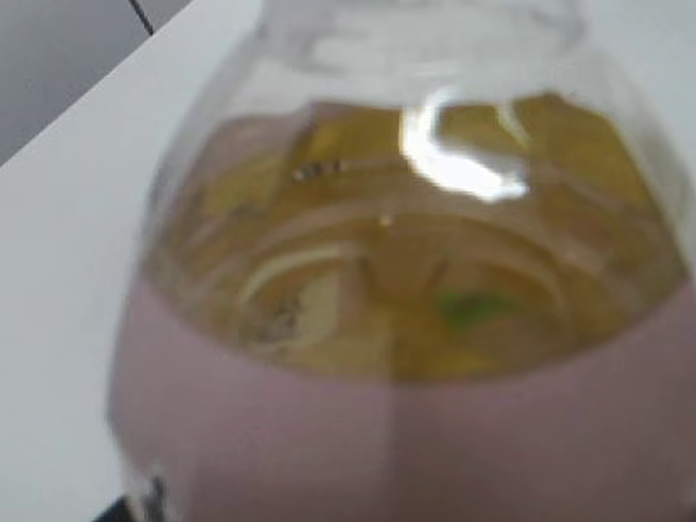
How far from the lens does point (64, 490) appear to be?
1.025 feet

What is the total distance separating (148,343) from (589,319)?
17.7 centimetres

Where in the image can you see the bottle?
(416, 437)

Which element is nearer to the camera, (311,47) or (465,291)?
(465,291)

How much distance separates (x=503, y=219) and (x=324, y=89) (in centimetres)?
14.2

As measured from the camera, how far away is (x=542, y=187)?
12.95 inches

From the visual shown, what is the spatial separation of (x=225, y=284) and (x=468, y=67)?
0.518ft

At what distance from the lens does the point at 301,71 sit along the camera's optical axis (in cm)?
44.0

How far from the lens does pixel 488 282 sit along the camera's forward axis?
1.007 feet

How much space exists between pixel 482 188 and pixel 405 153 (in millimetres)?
46

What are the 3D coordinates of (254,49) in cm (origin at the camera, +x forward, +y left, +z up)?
(47.1, 5.3, 12.0)

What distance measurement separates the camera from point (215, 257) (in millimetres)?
362

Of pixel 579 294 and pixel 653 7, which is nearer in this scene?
pixel 579 294

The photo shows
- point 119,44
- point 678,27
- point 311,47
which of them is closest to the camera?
point 678,27

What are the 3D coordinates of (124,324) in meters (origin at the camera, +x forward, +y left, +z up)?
(0.361, 0.095, -0.027)

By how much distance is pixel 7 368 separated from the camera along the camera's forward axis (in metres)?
0.37

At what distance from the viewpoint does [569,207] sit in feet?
1.04

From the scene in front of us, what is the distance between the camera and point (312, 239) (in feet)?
1.14
